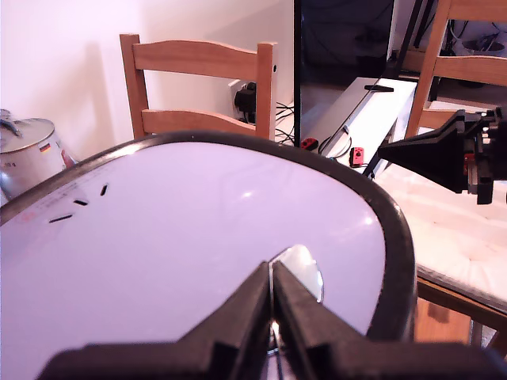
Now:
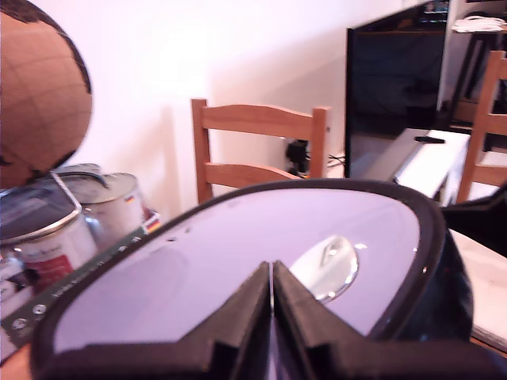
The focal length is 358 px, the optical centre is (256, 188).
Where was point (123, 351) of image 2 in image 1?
on the gripper
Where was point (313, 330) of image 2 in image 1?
on the gripper
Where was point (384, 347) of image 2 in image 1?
on the gripper
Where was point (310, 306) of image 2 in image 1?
on the gripper
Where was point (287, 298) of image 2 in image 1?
on the gripper
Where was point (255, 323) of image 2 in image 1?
on the gripper
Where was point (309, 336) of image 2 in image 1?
on the gripper
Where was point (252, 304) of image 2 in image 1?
on the gripper
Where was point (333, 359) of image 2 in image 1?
on the gripper
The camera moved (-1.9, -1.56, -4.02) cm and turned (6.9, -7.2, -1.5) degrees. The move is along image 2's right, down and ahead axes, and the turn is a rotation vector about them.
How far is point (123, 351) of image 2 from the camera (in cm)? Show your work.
Same point in image 1: it moves with the camera, so can't triangulate
Depth by eye ≈ 5.7 cm
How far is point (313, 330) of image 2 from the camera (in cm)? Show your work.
Same point in image 1: it moves with the camera, so can't triangulate
Depth by eye ≈ 8.3 cm
